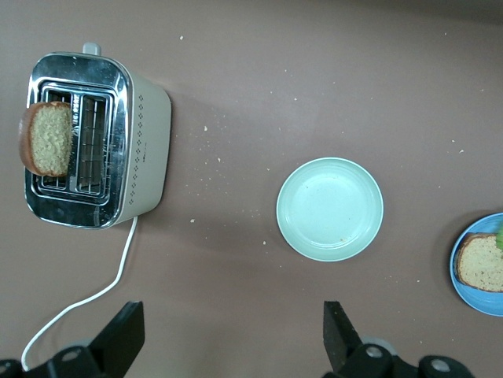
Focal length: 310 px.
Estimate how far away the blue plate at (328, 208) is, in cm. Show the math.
True span ≈ 19.8 cm
Edges: (277, 209), (383, 209)
Apparent span = 383 − 277 = 106 px
Distance = focal length × true span ÷ apparent span = 310 × 19.8 ÷ 106 = 57.9 cm
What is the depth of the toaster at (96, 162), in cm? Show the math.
True span ≈ 24.2 cm
Edges: (94, 228), (101, 56)
Apparent span = √((101 − 94)² + (228 − 56)²) = 172 px
Distance = focal length × true span ÷ apparent span = 310 × 24.2 ÷ 172 = 43.6 cm
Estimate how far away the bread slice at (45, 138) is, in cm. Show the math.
True span ≈ 9.8 cm
Edges: (45, 102), (45, 175)
Apparent span = 175 − 102 = 73 px
Distance = focal length × true span ÷ apparent span = 310 × 9.8 ÷ 73 = 41.6 cm
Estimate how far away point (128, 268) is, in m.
0.638
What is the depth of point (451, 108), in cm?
55.4
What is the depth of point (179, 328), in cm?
64.5
